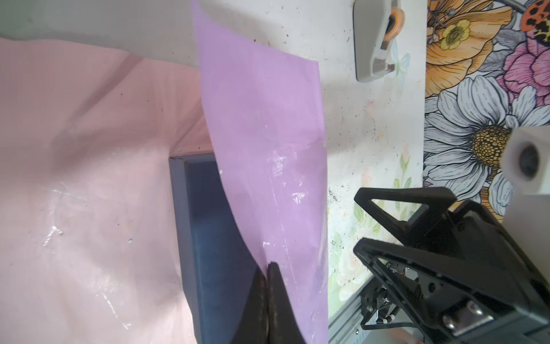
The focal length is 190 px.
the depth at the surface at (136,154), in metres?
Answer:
0.163 metres.
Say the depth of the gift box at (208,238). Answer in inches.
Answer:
5.0 inches.
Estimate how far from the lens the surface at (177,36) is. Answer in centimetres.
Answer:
17.3 centimetres.
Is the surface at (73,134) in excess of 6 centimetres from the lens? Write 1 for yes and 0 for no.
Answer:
1
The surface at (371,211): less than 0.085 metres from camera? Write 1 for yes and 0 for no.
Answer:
0
